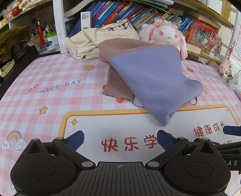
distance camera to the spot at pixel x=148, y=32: 0.368 m.
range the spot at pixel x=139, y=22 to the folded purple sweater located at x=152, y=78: 0.380 m.
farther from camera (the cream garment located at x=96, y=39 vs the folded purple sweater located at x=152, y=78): The cream garment.
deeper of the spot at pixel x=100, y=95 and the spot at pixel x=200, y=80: The spot at pixel x=200, y=80.
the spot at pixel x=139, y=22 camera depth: 0.430 m.
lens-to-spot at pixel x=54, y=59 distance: 0.406 m.
